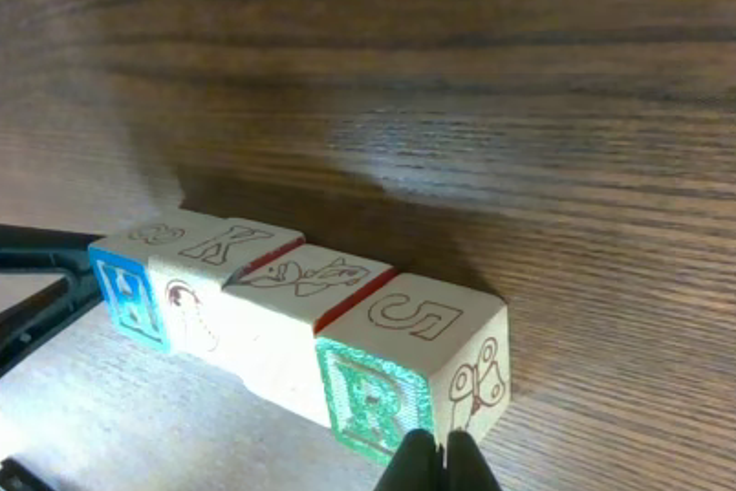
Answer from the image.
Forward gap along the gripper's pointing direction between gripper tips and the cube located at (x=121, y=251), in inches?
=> Something like 2.9 in.
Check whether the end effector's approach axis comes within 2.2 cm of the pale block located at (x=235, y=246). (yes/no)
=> no
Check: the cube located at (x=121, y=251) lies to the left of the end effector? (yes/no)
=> yes
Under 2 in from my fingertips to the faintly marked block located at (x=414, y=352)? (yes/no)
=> yes
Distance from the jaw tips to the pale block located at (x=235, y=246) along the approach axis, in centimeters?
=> Roughly 6.7 cm ahead of the tips.
